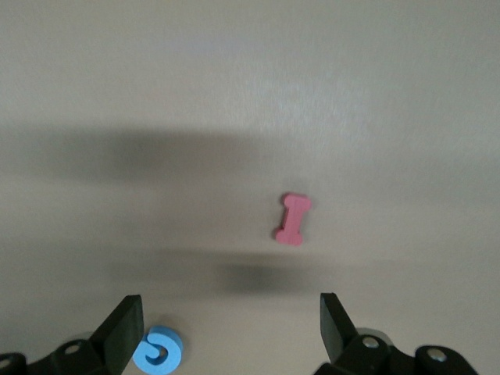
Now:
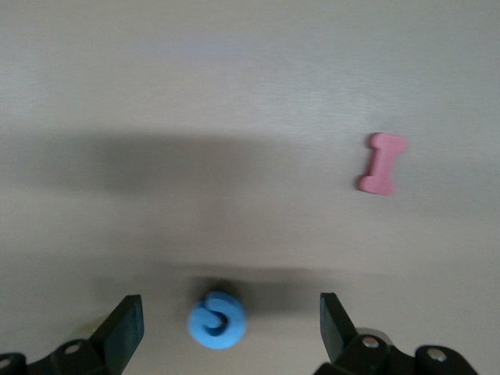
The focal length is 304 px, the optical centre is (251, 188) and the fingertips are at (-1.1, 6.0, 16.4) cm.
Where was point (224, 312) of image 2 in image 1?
[163, 344]
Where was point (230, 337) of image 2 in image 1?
[169, 366]
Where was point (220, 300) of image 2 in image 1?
[160, 334]
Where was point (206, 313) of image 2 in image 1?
[147, 345]
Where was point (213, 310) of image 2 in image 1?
[154, 343]
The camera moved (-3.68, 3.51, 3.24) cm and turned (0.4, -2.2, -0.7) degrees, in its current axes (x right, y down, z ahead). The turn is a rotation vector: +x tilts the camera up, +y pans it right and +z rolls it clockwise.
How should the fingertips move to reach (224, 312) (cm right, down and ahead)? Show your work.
In image 1: (163, 344)
Lens distortion: small
Without the rotation = (163, 344) rotated by (-0.4, 2.2, 0.7) degrees = (173, 344)
Disparity in x = 173 − 224 = -51 px
Pixels from centre = 173 − 251 = -78 px
Depth = (focal length × move right − pixels from centre × move ahead) / disparity = (304 × (-3.68) − (-78) × 3.24) / (-51) = (-1118.72 − (-252.72)) / (-51) = -866 / (-51) = 17.0 cm
Right of the camera = (x − centre x) × depth / focal length = (224 − 251) × 17.0 / 304 = -1.5 cm
Down from the camera = (y − centre y) × depth / focal length = (312 − 188) × 17.0 / 304 = 6.9 cm
From the fingertips = (right, down, depth) − fingertips = (-1.5, 6.9, 17.0) − (-1.1, 6.0, 16.4) = (-0.4, 0.9, 0.6) cm
Between the fingers? maybe
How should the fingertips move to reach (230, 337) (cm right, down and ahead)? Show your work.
In image 1: (169, 366)
Lens distortion: small
Without the rotation = (169, 366) rotated by (-0.4, 2.2, 0.7) degrees = (179, 366)
Disparity in x = 179 − 230 = -51 px
Pixels from centre = 179 − 251 = -72 px
Depth = (focal length × move right − pixels from centre × move ahead) / disparity = (304 × (-3.68) − (-72) × 3.24) / (-51) = (-1118.72 − (-233.28)) / (-51) = -885.44 / (-51) = 17.4 cm
Right of the camera = (x − centre x) × depth / focal length = (230 − 251) × 17.4 / 304 = -1.2 cm
Down from the camera = (y − centre y) × depth / focal length = (337 − 188) × 17.4 / 304 = 8.5 cm
From the fingertips = (right, down, depth) − fingertips = (-1.2, 8.5, 17.4) − (-1.1, 6.0, 16.4) = (-0.1, 2.5, 1.0) cm
Between the fingers? no
